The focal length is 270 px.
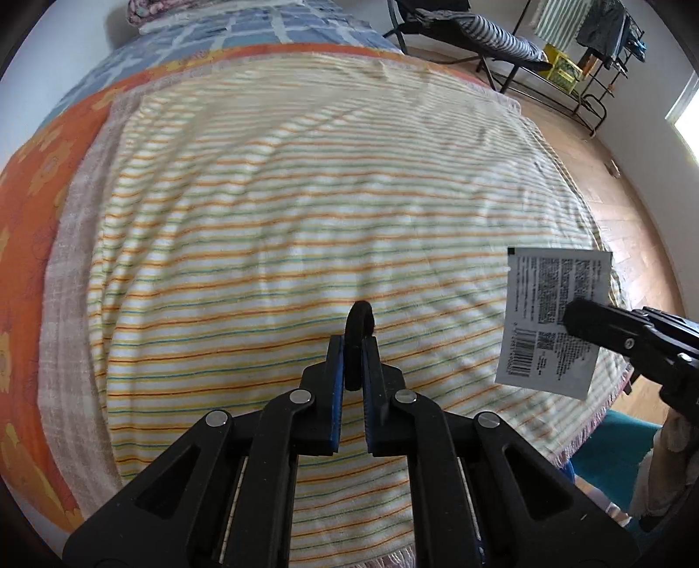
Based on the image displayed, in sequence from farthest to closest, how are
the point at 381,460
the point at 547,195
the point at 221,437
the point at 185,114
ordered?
1. the point at 547,195
2. the point at 185,114
3. the point at 381,460
4. the point at 221,437

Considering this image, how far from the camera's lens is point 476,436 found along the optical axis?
2.37 inches

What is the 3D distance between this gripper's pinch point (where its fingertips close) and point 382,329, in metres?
0.02

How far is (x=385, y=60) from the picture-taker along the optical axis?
29.6 cm

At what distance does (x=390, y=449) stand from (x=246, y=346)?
90 millimetres

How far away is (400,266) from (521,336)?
84 millimetres

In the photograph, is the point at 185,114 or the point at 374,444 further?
the point at 185,114

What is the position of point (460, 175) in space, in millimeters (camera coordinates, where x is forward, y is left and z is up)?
(214, -97, 89)

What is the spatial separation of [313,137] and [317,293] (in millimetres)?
131

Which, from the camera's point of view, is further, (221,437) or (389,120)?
(389,120)

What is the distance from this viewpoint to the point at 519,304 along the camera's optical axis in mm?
123

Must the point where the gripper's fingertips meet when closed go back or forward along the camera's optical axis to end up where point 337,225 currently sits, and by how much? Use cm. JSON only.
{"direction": "forward", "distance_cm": 3.5}

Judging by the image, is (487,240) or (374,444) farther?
(487,240)

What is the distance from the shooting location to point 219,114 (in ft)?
0.63

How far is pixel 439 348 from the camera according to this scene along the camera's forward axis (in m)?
0.14

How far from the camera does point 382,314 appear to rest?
0.15m

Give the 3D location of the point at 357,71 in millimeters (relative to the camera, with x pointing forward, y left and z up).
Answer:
(270, -8, 259)

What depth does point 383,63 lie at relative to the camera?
11.45 inches

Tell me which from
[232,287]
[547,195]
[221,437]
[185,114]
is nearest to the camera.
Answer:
[221,437]

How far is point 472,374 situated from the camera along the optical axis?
0.14 m

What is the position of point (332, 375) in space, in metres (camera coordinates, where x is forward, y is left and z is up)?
(0.090, 0.006, -0.035)

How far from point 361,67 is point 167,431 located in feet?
1.35

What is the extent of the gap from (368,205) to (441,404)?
0.13m

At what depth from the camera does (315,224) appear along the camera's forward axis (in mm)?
162

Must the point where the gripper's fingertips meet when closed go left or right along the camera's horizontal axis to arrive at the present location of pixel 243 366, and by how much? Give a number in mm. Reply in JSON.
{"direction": "left", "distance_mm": 54}

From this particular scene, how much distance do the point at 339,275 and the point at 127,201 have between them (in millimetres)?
168

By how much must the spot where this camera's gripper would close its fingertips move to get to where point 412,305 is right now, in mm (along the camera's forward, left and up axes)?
(23, -36, 18)
